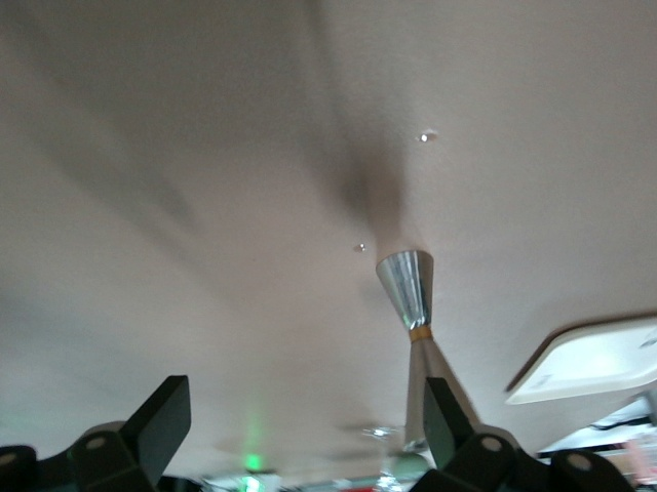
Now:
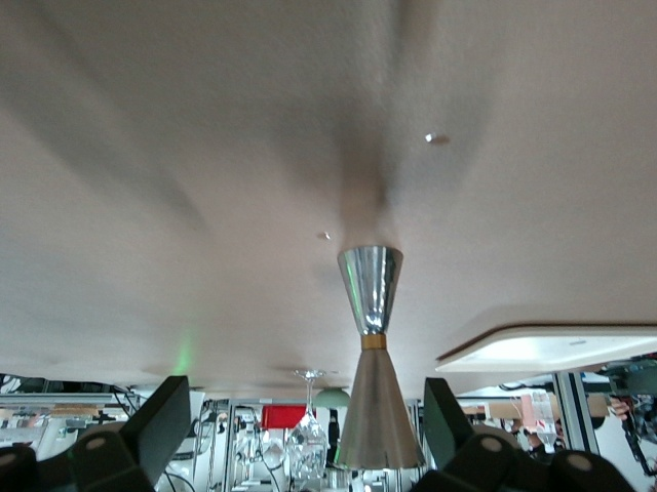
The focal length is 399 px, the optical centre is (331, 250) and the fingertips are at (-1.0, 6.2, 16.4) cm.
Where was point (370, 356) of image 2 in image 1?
[418, 347]
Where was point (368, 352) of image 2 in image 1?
[416, 343]
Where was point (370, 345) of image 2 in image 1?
[417, 336]
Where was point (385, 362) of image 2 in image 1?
[433, 350]
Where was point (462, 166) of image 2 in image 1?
[459, 158]
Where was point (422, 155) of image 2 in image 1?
[419, 153]
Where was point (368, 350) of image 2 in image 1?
[416, 342]
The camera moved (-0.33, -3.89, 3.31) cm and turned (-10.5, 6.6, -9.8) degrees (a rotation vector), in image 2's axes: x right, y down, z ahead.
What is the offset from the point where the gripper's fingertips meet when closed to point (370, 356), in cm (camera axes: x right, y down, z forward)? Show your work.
Same point in image 1: (418, 347)
Lens distortion: small
Corrected for the turn = (418, 347) rotated by (10.5, -6.6, 9.8) degrees = (358, 280)
Shift in y = 280 - 356 = -76 px
Pixels from centre = 280 - 250 = 30 px
Depth = (focal length · move down - pixels from centre · move ahead) / shift = (399 · (-3.89) - 30 · 3.31) / (-76) = (-1552.11 - 99.3) / (-76) = -1651.41 / (-76) = 21.7 cm
Right of the camera = (x - centre x) · depth / focal length = (370 - 331) · 21.7 / 399 = 2.1 cm
Down from the camera = (y - centre y) · depth / focal length = (356 - 250) · 21.7 / 399 = 5.8 cm
From the fingertips = (right, down, depth) - fingertips = (2.1, 5.8, 21.7) - (-1.0, 6.2, 16.4) = (3.1, -0.4, 5.3) cm
If I closed now, would that point be between the fingertips? no
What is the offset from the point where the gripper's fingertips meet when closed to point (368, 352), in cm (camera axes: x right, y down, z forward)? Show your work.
Same point in image 1: (416, 343)
Lens distortion: small
Corrected for the turn = (416, 343) rotated by (10.5, -6.6, 9.8) degrees = (357, 276)
Shift in y = 276 - 352 = -76 px
Pixels from centre = 276 - 250 = 26 px
Depth = (focal length · move down - pixels from centre · move ahead) / shift = (399 · (-3.89) - 26 · 3.31) / (-76) = (-1552.11 - 86.06) / (-76) = -1638.17 / (-76) = 21.6 cm
Right of the camera = (x - centre x) · depth / focal length = (368 - 331) · 21.6 / 399 = 2.0 cm
Down from the camera = (y - centre y) · depth / focal length = (352 - 250) · 21.6 / 399 = 5.5 cm
From the fingertips = (right, down, depth) - fingertips = (2.0, 5.5, 21.6) - (-1.0, 6.2, 16.4) = (3.0, -0.7, 5.2) cm
If I closed now, would that point be between the fingertips? no
